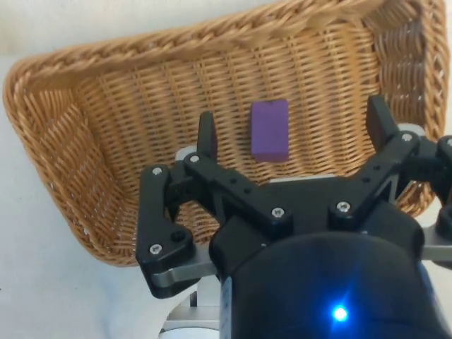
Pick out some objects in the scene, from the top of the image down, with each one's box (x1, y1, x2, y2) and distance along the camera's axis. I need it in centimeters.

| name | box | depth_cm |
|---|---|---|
| brown wicker basket | [4, 0, 449, 266] | 36.0 |
| purple rectangular block | [251, 100, 289, 162] | 34.5 |

